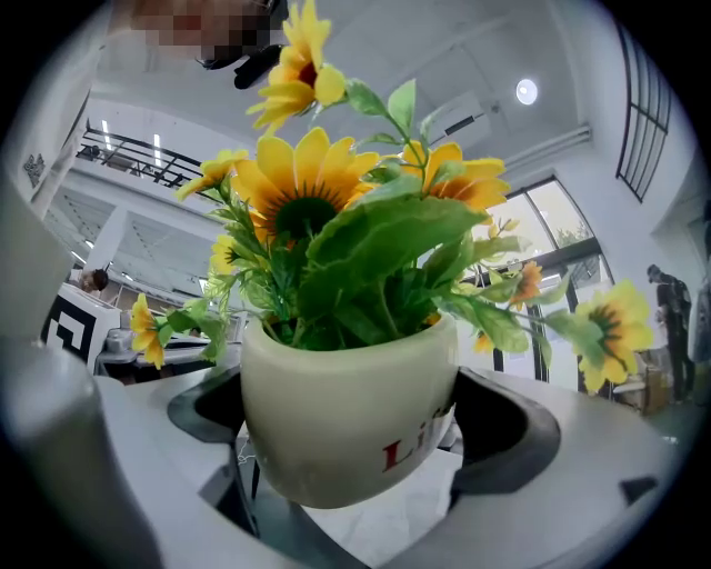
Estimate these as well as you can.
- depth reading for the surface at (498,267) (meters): 2.84
